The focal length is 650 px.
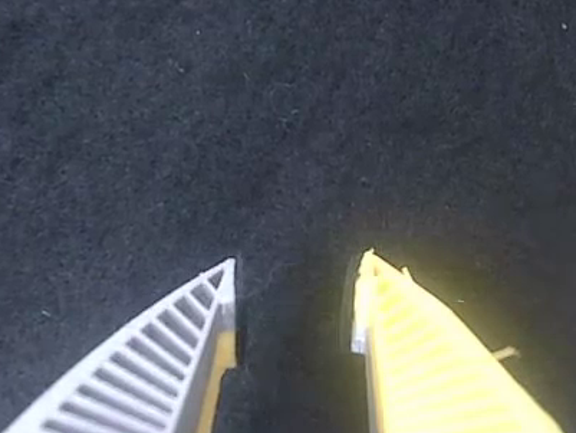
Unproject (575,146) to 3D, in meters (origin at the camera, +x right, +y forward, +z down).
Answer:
(0.074, 0.166, -0.018)

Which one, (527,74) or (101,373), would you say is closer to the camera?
(101,373)

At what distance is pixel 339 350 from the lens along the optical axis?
15.6cm

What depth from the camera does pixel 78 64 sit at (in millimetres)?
161

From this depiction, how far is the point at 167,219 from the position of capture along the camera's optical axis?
157mm

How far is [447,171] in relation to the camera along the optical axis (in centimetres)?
16.3

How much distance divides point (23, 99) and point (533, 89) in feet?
0.419

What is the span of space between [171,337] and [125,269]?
5.2 cm

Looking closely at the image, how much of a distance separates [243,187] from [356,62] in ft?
0.142

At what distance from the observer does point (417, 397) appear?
0.095 m

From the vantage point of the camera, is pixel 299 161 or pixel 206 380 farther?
pixel 299 161

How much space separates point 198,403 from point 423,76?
0.102 meters

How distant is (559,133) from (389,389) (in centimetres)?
9.9

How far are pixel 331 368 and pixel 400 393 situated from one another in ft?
0.196

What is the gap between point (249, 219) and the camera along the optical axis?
0.158 m

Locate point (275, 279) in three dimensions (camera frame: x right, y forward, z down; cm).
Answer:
(-0.3, 15.7, 1.5)

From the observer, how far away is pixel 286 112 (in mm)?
162

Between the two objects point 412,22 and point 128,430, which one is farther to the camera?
point 412,22

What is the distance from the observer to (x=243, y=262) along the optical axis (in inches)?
6.18

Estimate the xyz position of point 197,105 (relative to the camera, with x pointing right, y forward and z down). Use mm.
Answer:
(-22, 161, -27)

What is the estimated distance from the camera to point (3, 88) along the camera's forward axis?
6.27 inches
